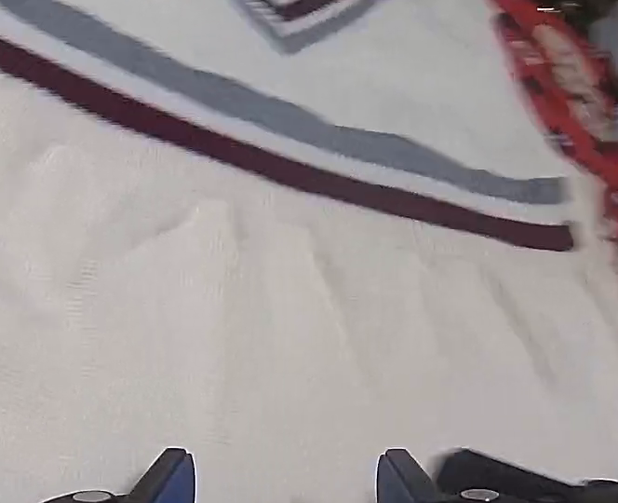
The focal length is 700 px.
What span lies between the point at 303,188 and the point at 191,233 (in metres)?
0.056

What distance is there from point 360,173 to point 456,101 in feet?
0.359

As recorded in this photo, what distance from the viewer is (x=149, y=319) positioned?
0.197 meters

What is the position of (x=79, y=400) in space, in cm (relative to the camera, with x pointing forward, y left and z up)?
(17.4, 6.1, -3.9)

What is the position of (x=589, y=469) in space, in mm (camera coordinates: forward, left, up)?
(282, -127, -96)

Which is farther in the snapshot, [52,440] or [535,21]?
[535,21]

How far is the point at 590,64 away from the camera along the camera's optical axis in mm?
571

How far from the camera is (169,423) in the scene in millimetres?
186

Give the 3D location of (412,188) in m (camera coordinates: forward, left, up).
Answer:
(0.296, -0.045, 0.027)

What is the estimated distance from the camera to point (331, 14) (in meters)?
0.341

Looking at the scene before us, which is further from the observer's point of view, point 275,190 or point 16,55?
point 275,190

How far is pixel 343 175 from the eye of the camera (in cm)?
27.5

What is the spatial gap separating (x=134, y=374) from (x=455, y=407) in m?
0.124

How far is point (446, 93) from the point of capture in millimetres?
361

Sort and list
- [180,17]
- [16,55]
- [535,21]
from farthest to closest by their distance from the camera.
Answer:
1. [535,21]
2. [180,17]
3. [16,55]

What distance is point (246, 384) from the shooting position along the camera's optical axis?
206 millimetres

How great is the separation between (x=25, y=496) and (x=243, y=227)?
0.377 ft

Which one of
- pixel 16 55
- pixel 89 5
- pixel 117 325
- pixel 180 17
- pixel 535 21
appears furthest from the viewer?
pixel 535 21

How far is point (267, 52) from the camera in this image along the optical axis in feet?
0.968

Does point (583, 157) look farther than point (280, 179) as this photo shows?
Yes

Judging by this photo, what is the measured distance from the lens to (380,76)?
0.335 m

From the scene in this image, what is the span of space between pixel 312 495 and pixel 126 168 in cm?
11.8

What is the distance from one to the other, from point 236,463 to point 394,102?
20.0 cm
